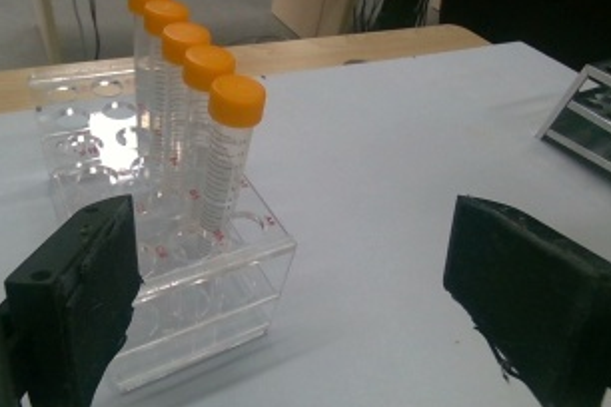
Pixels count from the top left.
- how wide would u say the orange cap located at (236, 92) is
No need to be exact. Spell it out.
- Two centimetres
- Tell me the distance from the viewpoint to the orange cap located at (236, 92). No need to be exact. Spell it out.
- Sixteen centimetres
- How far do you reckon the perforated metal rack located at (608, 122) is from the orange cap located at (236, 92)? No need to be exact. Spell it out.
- Thirty-six centimetres
